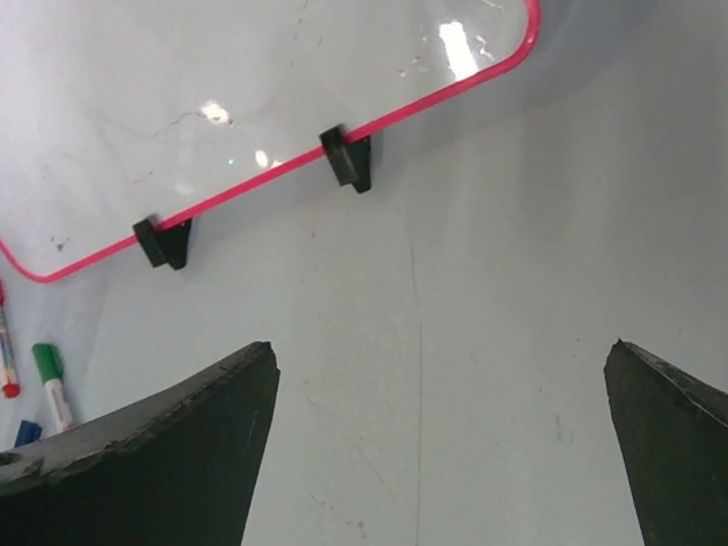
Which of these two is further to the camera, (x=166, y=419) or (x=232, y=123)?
(x=232, y=123)

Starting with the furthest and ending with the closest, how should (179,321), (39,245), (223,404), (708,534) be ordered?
(39,245) > (179,321) > (223,404) > (708,534)

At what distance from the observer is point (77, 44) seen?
0.367m

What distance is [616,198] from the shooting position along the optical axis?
0.833 ft

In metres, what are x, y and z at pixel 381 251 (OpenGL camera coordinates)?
(0.011, 0.012, -0.322)

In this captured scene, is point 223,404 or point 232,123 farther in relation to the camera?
point 232,123

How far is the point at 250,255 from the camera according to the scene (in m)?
0.382

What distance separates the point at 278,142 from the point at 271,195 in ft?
0.166

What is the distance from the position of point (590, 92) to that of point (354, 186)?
0.138 m

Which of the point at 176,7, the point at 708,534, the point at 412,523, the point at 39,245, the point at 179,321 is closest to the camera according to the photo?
the point at 708,534

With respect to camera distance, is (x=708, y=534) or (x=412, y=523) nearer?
(x=708, y=534)

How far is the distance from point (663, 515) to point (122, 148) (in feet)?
1.226

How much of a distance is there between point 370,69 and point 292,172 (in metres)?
0.100

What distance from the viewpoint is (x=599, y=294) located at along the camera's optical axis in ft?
0.797

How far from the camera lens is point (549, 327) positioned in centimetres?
25.1

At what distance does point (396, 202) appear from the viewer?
0.328 meters

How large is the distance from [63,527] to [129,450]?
1.5cm

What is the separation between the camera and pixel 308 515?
290 mm

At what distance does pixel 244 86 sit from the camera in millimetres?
340

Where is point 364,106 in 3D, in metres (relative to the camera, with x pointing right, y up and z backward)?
(0.001, 0.090, -0.319)

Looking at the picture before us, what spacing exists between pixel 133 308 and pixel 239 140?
155 mm

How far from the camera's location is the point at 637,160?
25.4 cm

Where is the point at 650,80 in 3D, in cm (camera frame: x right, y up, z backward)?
(13.6, 9.2, -26.4)
